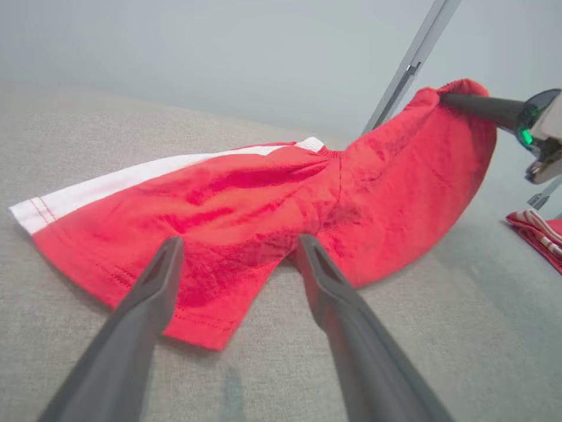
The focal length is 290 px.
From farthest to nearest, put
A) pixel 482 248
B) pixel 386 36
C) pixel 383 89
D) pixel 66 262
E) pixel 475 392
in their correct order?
pixel 383 89, pixel 386 36, pixel 482 248, pixel 475 392, pixel 66 262

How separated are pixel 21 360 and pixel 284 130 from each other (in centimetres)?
38.8

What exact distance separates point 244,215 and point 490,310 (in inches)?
9.22

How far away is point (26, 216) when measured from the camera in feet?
0.53

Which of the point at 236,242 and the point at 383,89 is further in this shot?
the point at 383,89

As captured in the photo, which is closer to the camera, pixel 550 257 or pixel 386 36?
pixel 550 257

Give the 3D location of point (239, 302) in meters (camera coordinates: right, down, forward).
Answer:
(-0.026, 0.055, 0.176)

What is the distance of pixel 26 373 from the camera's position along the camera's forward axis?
0.12 m

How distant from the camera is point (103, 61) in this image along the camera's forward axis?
1.747 feet

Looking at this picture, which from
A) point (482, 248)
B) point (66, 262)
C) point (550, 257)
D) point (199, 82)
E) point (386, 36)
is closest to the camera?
point (66, 262)

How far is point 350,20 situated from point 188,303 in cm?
71.7

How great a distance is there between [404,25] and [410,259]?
0.69 m

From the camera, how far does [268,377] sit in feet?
0.53

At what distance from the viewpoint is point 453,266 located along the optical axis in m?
0.30

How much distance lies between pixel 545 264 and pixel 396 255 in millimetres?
273

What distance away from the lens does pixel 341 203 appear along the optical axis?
0.22 meters

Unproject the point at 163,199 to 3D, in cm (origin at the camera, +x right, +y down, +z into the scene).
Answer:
(-8.5, -0.8, 20.1)

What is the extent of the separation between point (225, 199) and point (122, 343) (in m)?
0.17

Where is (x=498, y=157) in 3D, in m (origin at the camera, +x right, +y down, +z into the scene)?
(0.743, -0.183, 1.068)

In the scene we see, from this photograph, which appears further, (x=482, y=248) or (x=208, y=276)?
(x=482, y=248)

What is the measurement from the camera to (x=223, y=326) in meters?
0.16

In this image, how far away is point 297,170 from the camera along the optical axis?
0.27 metres

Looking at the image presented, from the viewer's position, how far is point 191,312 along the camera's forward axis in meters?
0.16
